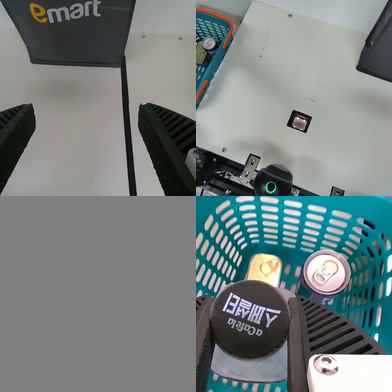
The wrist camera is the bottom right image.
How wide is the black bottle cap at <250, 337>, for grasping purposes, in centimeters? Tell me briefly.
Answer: Something like 3.8cm.
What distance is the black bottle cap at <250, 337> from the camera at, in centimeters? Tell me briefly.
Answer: Approximately 9.9cm.
